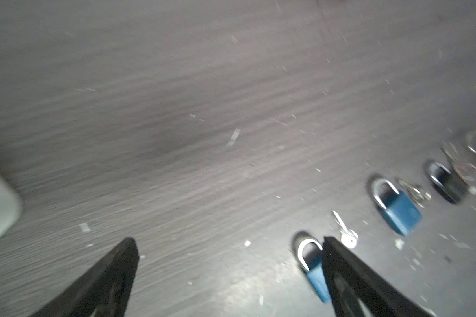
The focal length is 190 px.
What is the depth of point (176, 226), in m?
0.212
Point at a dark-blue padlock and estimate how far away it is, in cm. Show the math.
Position in the image: (400, 213)
Opposite edges: (382, 214), (406, 195)
Apparent size = √((406 - 382)² + (214 - 195)²) = 31 px
Real size ≈ 3.8 cm
Distance from the camera = focal length × real size / apparent size = 190 × 3.8 / 31 = 23.3 cm
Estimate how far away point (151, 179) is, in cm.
21.7
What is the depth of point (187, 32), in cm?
25.0
